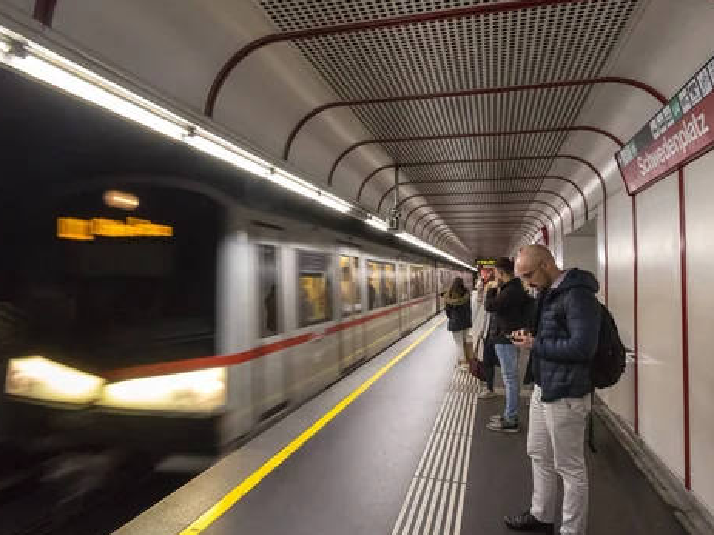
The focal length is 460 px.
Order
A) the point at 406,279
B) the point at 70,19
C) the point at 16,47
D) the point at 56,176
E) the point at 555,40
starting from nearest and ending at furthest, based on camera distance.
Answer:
the point at 16,47 → the point at 70,19 → the point at 555,40 → the point at 56,176 → the point at 406,279

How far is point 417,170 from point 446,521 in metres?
5.98

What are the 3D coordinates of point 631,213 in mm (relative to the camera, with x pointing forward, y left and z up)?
(4640, -2676, 522)

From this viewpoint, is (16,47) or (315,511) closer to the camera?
(16,47)

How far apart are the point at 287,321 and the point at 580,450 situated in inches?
120

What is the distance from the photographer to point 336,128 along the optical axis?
589 centimetres

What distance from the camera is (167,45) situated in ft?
11.1

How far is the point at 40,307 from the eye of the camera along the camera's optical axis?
3856 millimetres

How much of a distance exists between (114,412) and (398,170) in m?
5.77

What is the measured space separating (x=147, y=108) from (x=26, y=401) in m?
3.02

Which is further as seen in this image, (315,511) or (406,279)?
(406,279)

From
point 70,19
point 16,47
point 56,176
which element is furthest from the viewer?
point 56,176

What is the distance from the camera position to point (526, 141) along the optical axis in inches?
238

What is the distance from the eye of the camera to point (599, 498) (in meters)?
3.19

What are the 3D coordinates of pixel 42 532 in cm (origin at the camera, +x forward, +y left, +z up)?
(314, 222, -187)

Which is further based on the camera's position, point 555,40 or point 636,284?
point 636,284

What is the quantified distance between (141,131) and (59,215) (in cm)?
93

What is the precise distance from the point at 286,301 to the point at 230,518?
2.24 m

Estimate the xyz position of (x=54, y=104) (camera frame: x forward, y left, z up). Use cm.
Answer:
(448, 295, 159)

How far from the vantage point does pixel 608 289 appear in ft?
18.8

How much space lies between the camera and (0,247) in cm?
479

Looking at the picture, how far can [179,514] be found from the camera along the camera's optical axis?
2.95m

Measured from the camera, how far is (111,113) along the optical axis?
268cm
